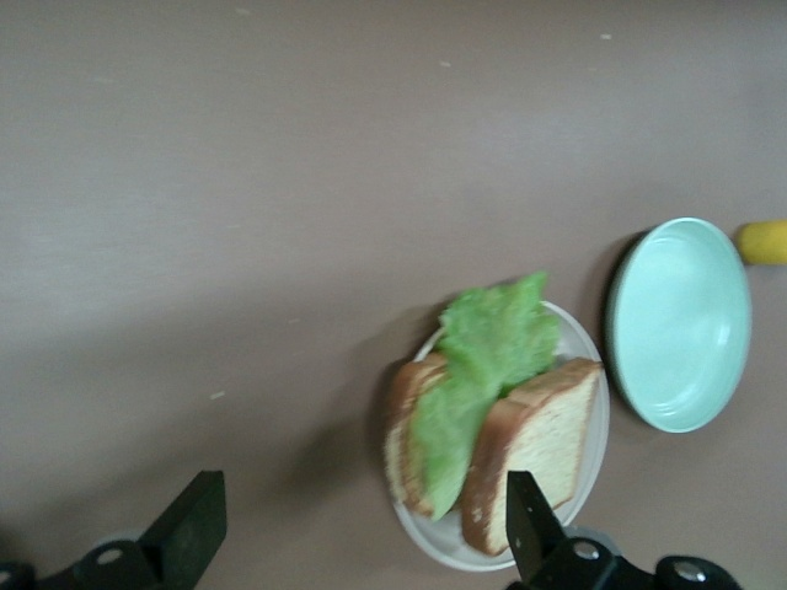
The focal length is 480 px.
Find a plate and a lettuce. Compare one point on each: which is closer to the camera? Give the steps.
Plate: pixel (679, 306), depth ≈ 46.7 cm
Lettuce: pixel (498, 341), depth ≈ 31.2 cm
Compare the depths: 31.2 < 46.7
Answer: lettuce
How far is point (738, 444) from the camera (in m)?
0.53
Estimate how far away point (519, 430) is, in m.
0.29
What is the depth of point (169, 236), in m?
0.27
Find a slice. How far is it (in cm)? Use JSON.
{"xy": [534, 429], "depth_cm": 29.9}
